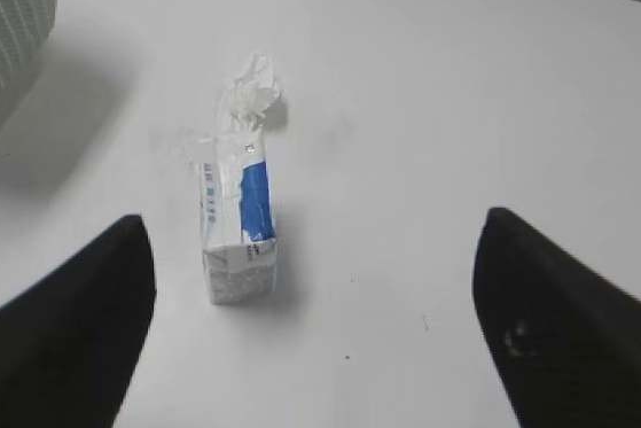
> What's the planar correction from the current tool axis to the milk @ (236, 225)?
Shift 3.7cm to the left and 7.3cm down.
